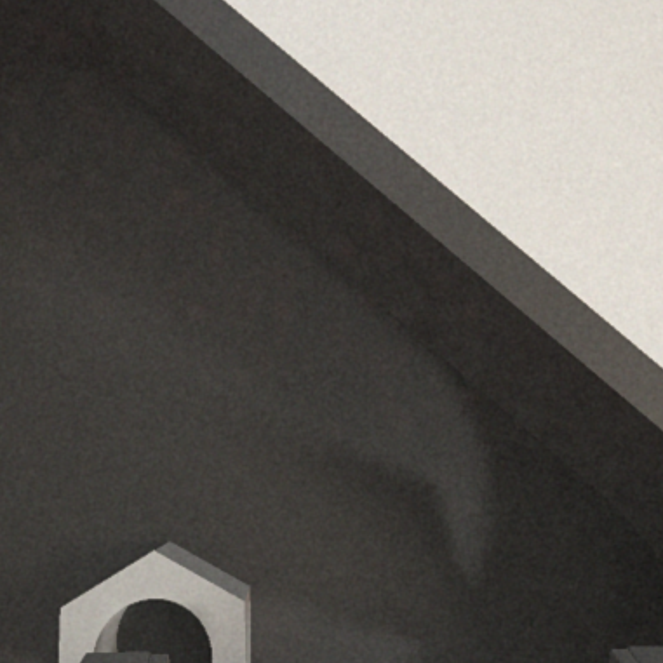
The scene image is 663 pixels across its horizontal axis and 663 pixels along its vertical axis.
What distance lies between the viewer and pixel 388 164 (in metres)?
0.084

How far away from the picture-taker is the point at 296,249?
0.121 meters

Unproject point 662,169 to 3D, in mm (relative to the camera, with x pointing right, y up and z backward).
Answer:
(62, 30, -132)

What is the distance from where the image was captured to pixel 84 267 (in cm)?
11.8

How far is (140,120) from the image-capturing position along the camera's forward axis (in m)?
0.124

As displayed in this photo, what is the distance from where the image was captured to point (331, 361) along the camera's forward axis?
117mm

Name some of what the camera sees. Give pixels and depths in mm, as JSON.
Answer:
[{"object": "tray", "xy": [237, 401], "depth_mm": 115}, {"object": "nut", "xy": [206, 601], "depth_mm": 95}]

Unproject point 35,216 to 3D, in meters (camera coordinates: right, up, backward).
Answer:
(-0.051, 0.020, -0.119)

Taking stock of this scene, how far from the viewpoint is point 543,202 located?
129 mm

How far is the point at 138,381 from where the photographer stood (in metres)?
0.115

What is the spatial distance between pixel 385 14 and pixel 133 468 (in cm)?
9.6

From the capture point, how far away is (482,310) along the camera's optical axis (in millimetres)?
90
